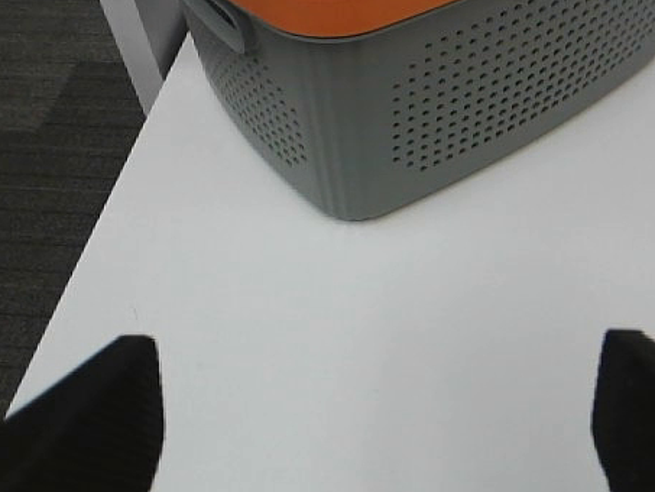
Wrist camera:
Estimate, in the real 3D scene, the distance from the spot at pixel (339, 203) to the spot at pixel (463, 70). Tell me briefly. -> Around 121 millimetres, point to point.
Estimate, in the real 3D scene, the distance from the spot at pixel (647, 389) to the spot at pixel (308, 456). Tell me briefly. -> Around 318 millimetres, point to point.
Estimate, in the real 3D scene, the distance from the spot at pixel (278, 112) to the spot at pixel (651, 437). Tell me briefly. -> Around 366 millimetres, point to point.
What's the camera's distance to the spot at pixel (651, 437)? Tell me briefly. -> The camera is 100 millimetres from the spot at pixel (651, 437).
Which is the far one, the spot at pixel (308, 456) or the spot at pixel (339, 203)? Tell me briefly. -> The spot at pixel (339, 203), it's more distant.
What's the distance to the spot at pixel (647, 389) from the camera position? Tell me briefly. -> 101 millimetres.
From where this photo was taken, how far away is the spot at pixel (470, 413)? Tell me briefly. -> Its depth is about 404 millimetres.
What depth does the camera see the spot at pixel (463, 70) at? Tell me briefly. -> 411 millimetres.
